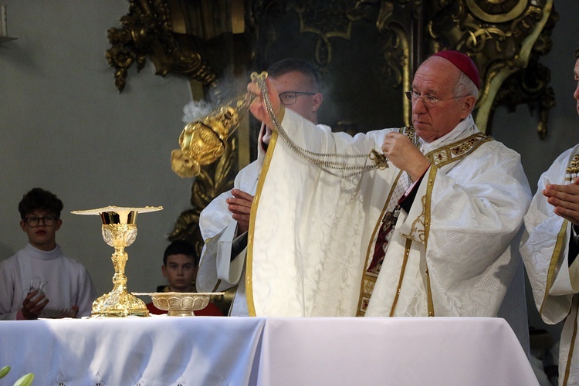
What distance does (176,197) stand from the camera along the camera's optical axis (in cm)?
1245

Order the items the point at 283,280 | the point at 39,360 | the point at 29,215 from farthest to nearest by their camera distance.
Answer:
the point at 29,215, the point at 283,280, the point at 39,360

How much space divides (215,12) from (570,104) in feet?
8.44

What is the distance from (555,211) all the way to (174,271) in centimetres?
528

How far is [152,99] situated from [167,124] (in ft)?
0.66

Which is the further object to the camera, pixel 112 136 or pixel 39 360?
pixel 112 136

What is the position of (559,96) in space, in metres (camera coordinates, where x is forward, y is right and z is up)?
(12.73, 1.88, 0.68)

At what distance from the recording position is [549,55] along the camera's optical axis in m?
12.8

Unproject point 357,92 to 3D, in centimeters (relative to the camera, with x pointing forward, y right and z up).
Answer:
(1236, 46, 68)

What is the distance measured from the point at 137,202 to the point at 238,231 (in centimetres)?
435

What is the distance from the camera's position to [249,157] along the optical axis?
1209cm

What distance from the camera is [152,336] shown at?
4.98 metres

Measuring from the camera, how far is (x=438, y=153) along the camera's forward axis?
25.5ft

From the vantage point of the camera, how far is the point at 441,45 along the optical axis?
12320mm

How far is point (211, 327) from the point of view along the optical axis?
491 centimetres

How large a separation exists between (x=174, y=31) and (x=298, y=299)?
20.1 feet

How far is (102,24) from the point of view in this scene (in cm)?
1222

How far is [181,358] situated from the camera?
16.2 feet

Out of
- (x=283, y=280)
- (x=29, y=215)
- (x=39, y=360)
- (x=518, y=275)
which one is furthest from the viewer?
(x=29, y=215)

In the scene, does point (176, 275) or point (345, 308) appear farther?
point (176, 275)

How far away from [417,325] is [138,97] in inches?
298

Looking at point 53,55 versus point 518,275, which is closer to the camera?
point 518,275

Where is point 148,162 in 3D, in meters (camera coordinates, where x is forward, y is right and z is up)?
(12.42, -0.96, 0.21)
